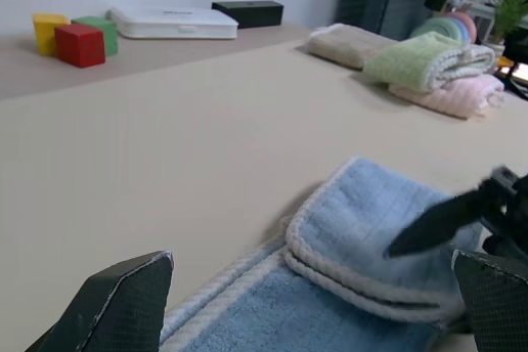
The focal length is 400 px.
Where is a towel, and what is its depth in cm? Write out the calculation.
Location: (425, 61)
Edge pixels: (377, 79), (476, 46)
Span in pixels = √((476 - 377)² + (79 - 46)²) = 104 px
Real span ≈ 14.5 cm
Distance from the camera = focal length × real span / span in pixels = 400 × 14.5 / 104 = 55.8 cm
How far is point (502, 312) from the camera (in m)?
0.081
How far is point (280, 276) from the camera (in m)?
0.230
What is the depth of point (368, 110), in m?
0.523
